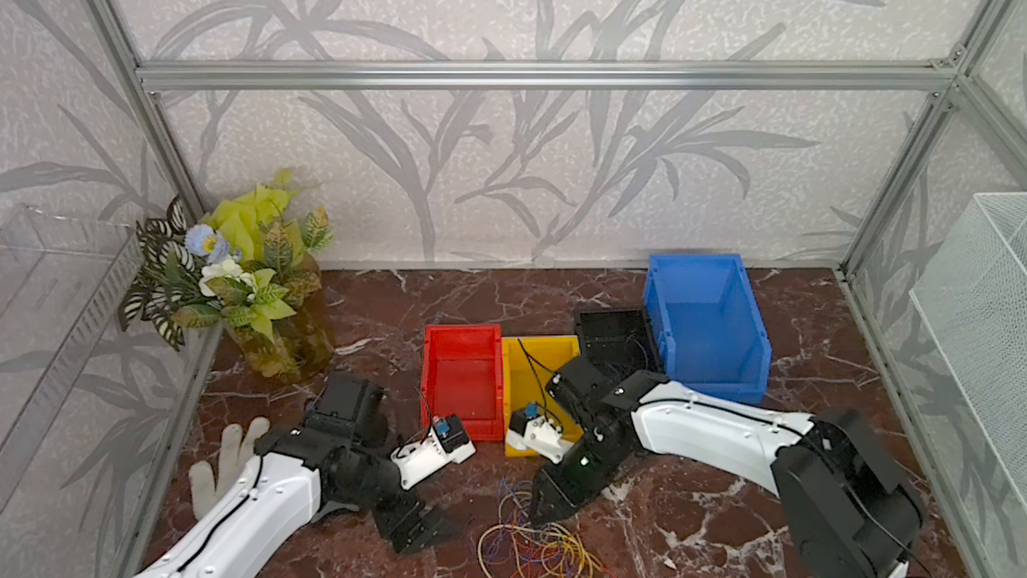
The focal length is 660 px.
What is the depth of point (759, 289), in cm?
120.3
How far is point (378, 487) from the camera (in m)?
0.716
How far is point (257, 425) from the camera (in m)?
1.016
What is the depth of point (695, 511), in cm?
93.1
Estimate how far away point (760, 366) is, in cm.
98.2
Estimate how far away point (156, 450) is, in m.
1.048
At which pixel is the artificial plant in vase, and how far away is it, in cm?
(243, 266), 91.5 cm
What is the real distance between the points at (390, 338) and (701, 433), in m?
0.650
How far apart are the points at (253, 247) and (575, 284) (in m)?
0.555
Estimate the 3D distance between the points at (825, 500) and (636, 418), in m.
0.203
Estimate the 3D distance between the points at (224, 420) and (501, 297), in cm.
50.1
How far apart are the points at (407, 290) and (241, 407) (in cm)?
34.5
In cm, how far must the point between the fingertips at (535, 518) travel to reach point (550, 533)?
3.0
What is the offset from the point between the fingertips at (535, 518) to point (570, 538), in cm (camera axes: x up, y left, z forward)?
-2.2, -4.6, -1.2
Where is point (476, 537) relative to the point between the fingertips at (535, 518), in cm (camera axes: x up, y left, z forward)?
-3.3, 8.0, 2.4
